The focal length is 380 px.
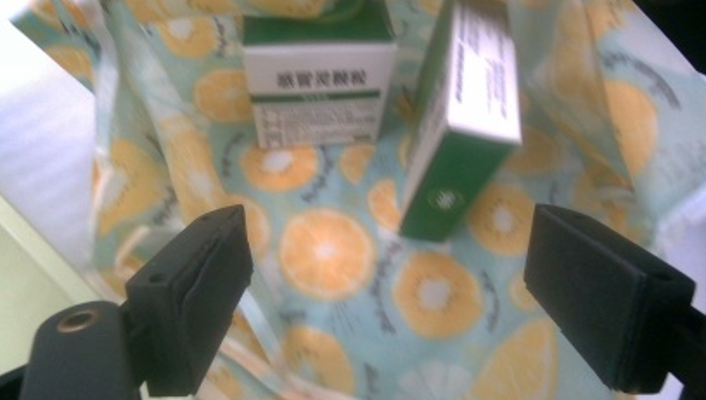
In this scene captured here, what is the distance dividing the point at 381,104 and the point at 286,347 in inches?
5.51

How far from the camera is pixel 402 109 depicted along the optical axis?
0.26 m

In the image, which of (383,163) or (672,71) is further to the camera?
(383,163)

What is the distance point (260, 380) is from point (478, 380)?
10.1 centimetres

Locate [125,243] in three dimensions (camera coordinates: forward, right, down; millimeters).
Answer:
(169, -103, 20)

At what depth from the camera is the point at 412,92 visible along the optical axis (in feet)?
0.90

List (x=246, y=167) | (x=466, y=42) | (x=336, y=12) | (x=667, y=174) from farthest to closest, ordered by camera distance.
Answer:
1. (x=246, y=167)
2. (x=336, y=12)
3. (x=466, y=42)
4. (x=667, y=174)

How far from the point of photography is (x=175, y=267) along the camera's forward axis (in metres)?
0.07

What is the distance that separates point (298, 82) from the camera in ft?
0.64

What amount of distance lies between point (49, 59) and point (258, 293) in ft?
0.73

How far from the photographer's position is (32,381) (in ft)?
0.16

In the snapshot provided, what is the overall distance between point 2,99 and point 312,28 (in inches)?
8.04

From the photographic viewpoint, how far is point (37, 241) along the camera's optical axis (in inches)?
7.26

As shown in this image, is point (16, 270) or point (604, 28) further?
point (16, 270)

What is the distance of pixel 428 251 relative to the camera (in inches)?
8.26

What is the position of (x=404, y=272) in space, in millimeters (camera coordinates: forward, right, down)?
(202, 27, 39)

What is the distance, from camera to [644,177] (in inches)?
5.57

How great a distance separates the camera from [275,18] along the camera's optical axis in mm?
185

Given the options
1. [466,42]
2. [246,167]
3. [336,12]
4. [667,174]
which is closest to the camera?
[667,174]

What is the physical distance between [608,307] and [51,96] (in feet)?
1.00

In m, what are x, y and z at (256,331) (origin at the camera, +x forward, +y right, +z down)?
(0.157, -0.040, 0.055)

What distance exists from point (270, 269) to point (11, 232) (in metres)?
0.13

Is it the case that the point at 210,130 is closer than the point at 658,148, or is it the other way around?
the point at 658,148
